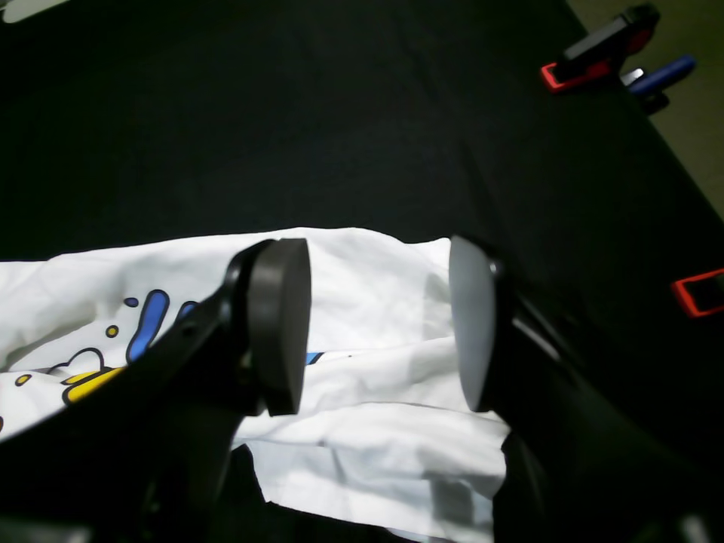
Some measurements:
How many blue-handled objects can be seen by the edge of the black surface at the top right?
There is one blue-handled object there.
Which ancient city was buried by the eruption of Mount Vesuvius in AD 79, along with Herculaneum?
Pompeii
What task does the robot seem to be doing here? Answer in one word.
Folding
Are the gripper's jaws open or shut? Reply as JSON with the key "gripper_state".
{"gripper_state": "open"}
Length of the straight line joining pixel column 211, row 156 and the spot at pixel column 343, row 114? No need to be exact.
About 136 millimeters
